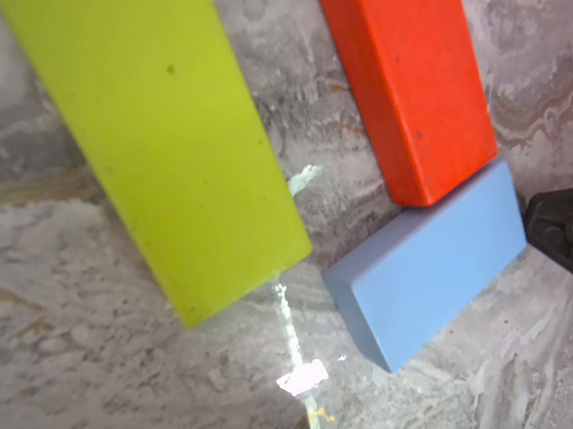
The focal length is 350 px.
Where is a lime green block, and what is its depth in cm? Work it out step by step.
Pixel: (117, 28)
Endpoints: (79, 145), (233, 56)
Size in pixels = √((233 − 79)² + (145 − 56)²) = 178 px
Physical size ≈ 2.9 cm
Depth = focal length × physical size / size in pixels = 350 × 2.9 / 178 = 5.7 cm
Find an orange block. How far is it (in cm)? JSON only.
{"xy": [392, 4], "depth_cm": 7.6}
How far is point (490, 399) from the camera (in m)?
0.137
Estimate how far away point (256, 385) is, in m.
0.090
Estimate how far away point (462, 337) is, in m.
0.124
